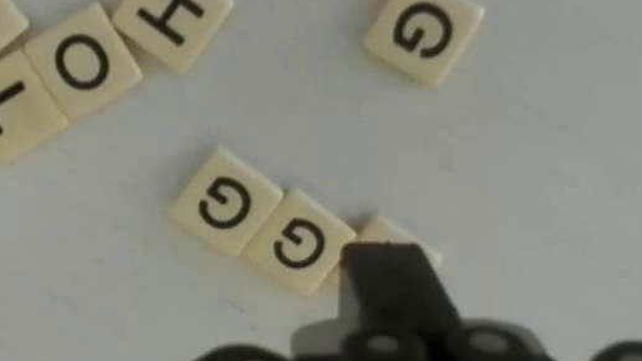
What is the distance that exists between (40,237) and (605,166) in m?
0.12

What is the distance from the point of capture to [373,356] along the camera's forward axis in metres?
0.13

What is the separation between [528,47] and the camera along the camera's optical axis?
0.20m

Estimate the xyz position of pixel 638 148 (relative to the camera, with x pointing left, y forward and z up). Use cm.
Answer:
(-6.8, 20.7, 0.7)

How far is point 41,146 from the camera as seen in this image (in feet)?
0.64

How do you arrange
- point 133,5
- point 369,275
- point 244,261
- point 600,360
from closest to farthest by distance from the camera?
point 600,360, point 369,275, point 133,5, point 244,261

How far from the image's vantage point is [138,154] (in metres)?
0.20

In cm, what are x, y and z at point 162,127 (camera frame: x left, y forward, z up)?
(3.4, 19.5, 1.1)

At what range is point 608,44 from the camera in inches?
7.86

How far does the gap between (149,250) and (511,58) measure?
8.8cm

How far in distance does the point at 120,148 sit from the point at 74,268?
31mm

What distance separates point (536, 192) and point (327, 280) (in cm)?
5.0

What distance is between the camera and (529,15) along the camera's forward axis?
0.20 metres

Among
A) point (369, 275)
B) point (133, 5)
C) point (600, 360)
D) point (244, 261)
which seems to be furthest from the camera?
point (244, 261)

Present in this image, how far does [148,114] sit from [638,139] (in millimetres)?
106

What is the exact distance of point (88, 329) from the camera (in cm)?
20.8

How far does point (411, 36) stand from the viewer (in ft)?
0.63

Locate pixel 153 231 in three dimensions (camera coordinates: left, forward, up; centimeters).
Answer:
(3.8, 20.3, -1.1)

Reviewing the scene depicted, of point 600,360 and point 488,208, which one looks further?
point 488,208

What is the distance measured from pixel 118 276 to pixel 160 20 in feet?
0.19

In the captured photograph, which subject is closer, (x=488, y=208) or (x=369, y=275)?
(x=369, y=275)

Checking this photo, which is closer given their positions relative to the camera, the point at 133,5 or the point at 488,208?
the point at 133,5

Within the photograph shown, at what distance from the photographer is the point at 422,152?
0.665ft
